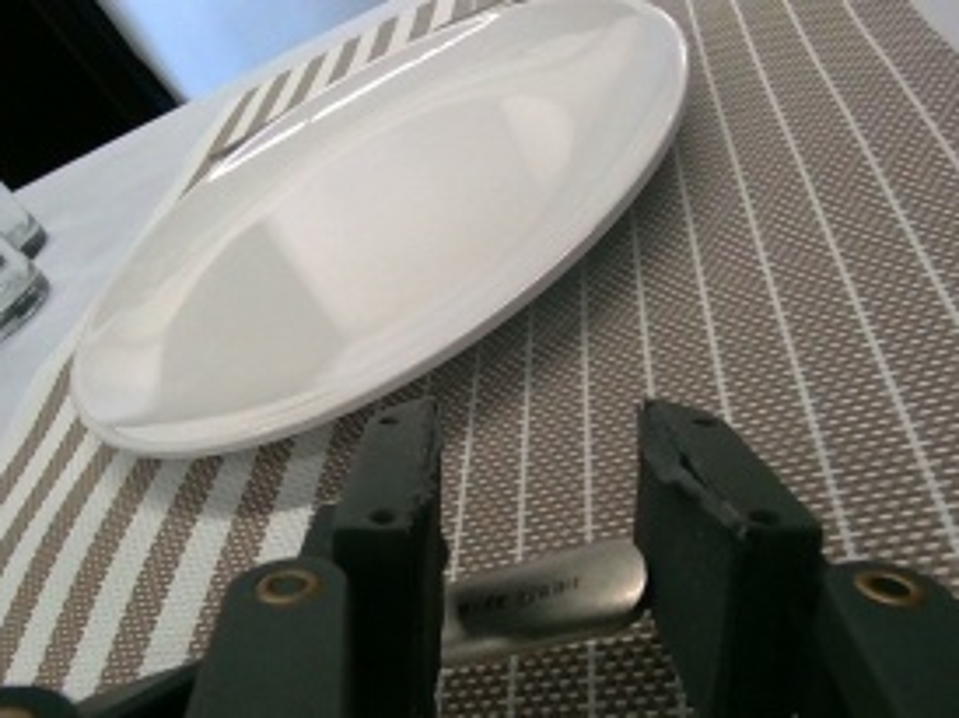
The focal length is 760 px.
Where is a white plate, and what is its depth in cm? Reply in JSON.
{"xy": [386, 222], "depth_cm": 23.2}
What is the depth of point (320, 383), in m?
0.18
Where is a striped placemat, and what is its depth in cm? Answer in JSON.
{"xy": [859, 285], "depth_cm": 13.9}
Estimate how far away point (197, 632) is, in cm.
15.6
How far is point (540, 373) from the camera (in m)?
0.16
